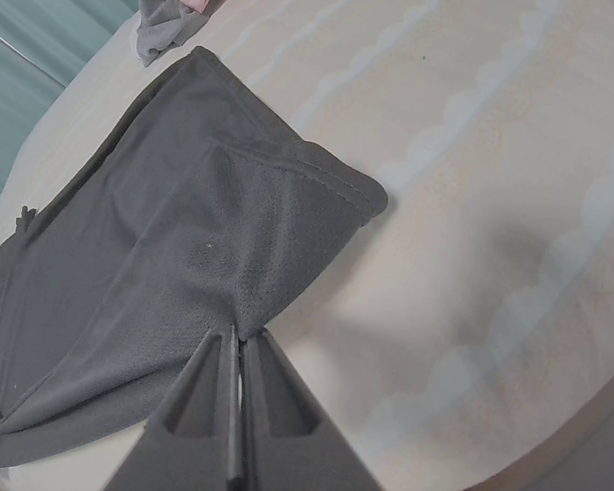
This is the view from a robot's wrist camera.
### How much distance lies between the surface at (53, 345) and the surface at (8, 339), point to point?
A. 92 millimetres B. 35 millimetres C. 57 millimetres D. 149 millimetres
D

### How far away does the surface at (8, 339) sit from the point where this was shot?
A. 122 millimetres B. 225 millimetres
B

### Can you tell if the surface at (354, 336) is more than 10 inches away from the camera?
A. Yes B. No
B

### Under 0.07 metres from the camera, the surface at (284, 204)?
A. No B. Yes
A

